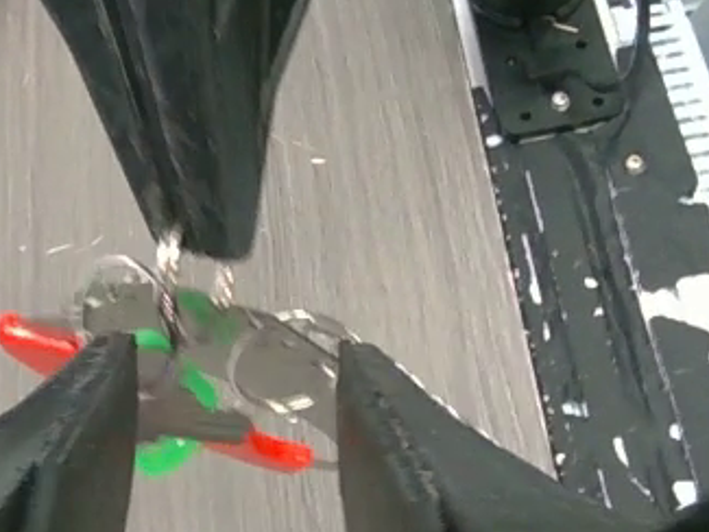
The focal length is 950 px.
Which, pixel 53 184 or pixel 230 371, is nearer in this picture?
pixel 230 371

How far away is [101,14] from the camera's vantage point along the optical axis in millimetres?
120

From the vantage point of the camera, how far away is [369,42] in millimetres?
599

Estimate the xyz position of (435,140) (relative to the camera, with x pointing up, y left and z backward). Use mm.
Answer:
(74, -46, -563)

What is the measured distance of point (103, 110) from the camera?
132 mm

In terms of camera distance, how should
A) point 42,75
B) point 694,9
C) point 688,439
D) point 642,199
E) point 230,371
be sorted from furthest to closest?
1. point 42,75
2. point 694,9
3. point 642,199
4. point 688,439
5. point 230,371

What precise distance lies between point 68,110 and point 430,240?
0.263 m

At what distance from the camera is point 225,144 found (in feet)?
0.442

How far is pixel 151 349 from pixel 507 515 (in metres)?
0.090

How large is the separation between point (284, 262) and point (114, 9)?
0.427 metres

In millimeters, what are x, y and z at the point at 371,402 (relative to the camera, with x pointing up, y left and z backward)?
(-16, -2, -114)

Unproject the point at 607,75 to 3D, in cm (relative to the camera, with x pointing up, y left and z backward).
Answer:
(10.9, -14.2, -55.3)

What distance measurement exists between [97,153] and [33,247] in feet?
0.242

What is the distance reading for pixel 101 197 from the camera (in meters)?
0.585

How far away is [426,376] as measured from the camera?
508 millimetres

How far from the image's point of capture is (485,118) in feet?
1.852

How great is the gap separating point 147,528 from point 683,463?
272 mm

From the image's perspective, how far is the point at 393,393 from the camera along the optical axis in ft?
0.382

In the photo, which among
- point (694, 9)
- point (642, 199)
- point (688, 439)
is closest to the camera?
point (688, 439)

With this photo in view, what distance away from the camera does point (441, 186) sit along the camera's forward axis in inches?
21.67

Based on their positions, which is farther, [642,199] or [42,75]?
[42,75]

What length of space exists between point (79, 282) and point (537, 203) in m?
0.274

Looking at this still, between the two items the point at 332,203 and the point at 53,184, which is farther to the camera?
the point at 53,184
